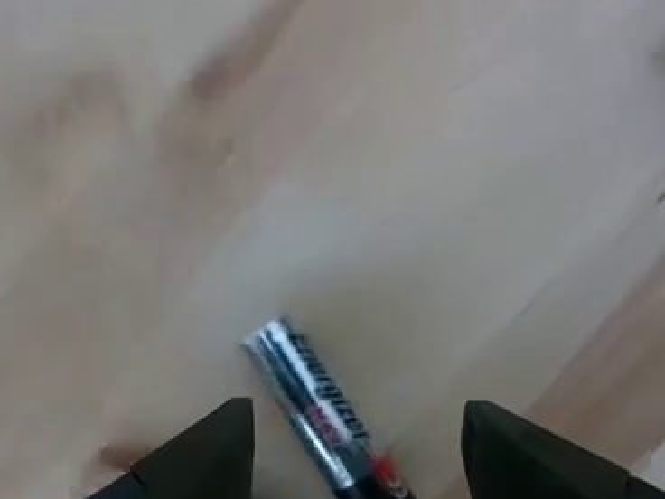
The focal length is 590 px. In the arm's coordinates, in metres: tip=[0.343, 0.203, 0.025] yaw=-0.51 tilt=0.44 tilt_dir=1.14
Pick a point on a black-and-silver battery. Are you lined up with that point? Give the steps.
Black-and-silver battery: pixel (331, 454)
Spot straight below the gripper: (360, 423)
Offset right in the image ≈ -0.006 m
Offset up in the image ≈ -0.007 m
Image right, in the arm's axes = (cos(yaw), sin(yaw)) = (cos(-0.51), sin(-0.51)) = (0.873, -0.488)
Image up, in the arm's axes = (-sin(yaw), cos(yaw)) = (0.488, 0.873)
Move = offset right × image right + offset up × image up = -0.006 × (0.873, -0.488) + (-0.007) × (0.488, 0.873) = (-0.009, -0.003) m
Target = tip + move = (0.343, 0.203) + (-0.009, -0.003) = (0.334, 0.200) m
Distance to move = √((-0.009)² + (-0.003)²) = 0.009 m
Lined up (within 0.02 m)? 0.009 < 0.02, so yes
